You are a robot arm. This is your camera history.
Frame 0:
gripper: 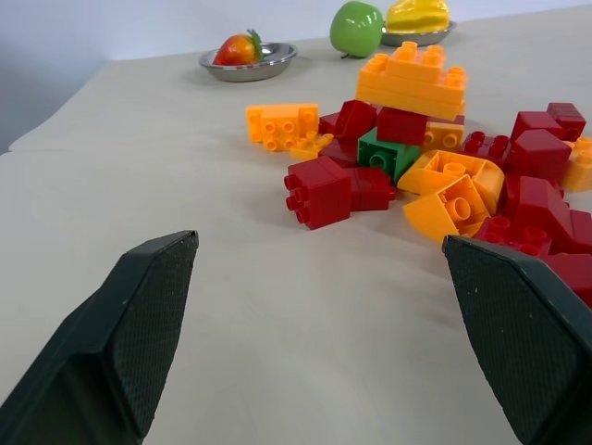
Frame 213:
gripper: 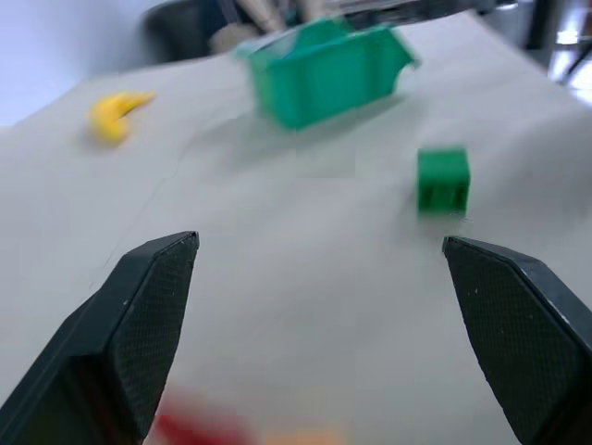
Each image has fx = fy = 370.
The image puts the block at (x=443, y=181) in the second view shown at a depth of 24.0 cm.
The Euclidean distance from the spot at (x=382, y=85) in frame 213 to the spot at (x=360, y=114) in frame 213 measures 3.9 cm.
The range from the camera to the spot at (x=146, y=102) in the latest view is 64.3 cm.
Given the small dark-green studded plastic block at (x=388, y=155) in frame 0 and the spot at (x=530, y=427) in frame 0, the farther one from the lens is the small dark-green studded plastic block at (x=388, y=155) in frame 0.
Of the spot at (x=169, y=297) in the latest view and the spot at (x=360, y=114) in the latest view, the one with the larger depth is the spot at (x=360, y=114) in the latest view.
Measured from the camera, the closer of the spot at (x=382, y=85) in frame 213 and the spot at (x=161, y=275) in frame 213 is the spot at (x=161, y=275) in frame 213.
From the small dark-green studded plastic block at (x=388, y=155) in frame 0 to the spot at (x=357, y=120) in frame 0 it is 5.2 cm.
